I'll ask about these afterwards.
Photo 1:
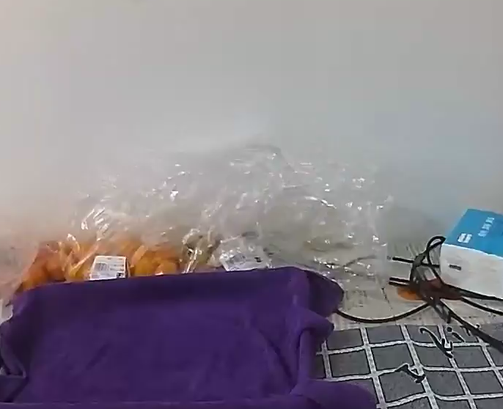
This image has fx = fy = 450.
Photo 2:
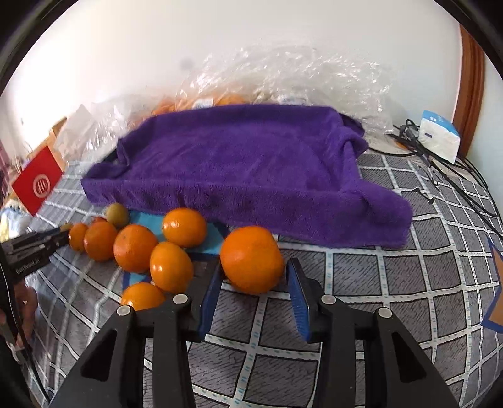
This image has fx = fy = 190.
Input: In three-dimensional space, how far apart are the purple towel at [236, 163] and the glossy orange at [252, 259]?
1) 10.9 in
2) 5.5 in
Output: 2
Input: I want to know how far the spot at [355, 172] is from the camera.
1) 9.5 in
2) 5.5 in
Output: 2
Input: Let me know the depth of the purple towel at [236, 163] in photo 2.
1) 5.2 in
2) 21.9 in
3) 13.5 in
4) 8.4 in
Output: 4
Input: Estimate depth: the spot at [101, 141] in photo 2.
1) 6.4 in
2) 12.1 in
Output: 2
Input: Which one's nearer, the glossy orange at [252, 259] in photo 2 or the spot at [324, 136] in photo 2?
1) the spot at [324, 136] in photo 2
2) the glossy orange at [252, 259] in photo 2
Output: 2
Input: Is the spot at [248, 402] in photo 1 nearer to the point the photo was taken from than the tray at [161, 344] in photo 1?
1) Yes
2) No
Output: 1
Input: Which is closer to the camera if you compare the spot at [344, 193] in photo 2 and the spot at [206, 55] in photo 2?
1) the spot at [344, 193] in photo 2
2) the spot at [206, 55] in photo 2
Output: 1
